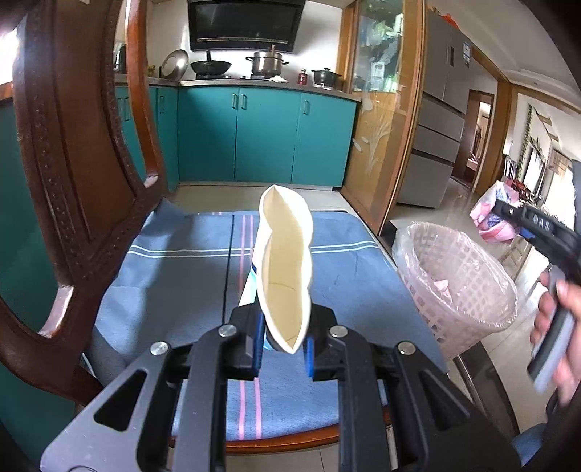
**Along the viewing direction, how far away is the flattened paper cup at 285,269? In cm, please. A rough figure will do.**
Somewhere near 10 cm.

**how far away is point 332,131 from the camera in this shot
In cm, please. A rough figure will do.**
Somewhere near 153 cm.

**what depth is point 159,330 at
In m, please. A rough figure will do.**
Approximately 0.22 m.

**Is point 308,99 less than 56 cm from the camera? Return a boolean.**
false

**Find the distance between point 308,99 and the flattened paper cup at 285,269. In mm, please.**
My estimate is 1604 mm.

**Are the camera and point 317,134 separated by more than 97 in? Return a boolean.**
false

